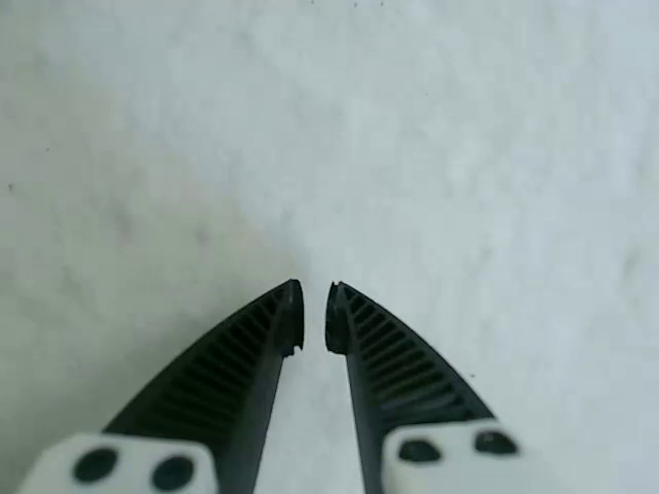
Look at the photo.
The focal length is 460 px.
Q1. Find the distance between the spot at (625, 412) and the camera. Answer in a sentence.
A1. I'd say 19.0 centimetres.

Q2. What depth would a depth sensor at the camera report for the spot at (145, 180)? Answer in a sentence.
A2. I'd say 14.8 centimetres.

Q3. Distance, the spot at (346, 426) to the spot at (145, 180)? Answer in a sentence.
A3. It comes to 10.5 centimetres.

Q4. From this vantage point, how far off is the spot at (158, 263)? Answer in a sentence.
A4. The camera is 14.8 centimetres from the spot at (158, 263).

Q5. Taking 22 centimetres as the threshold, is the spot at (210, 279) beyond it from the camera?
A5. no

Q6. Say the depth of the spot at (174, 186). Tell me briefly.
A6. Roughly 15.0 centimetres from the viewpoint.

